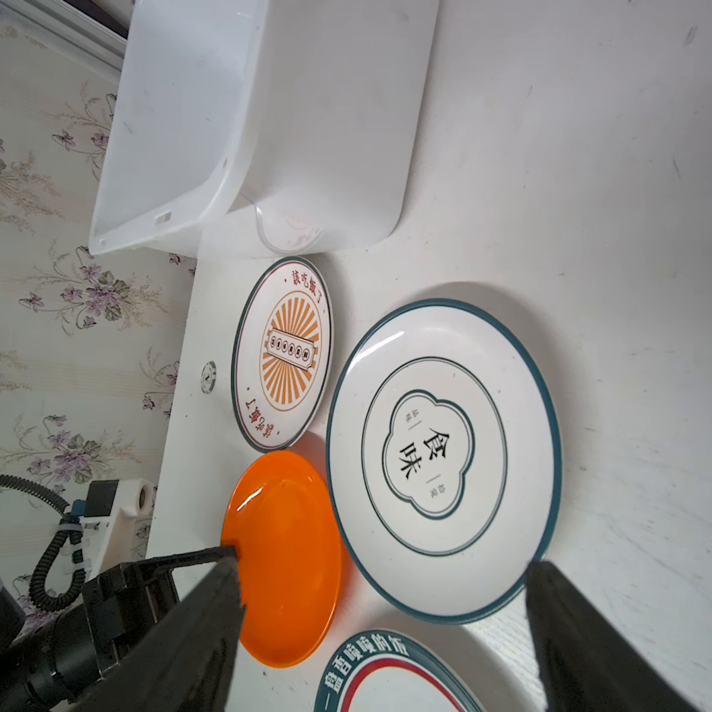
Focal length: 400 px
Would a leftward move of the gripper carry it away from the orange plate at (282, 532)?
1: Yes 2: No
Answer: 2
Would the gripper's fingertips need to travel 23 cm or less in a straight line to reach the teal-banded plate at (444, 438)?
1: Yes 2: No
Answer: 1
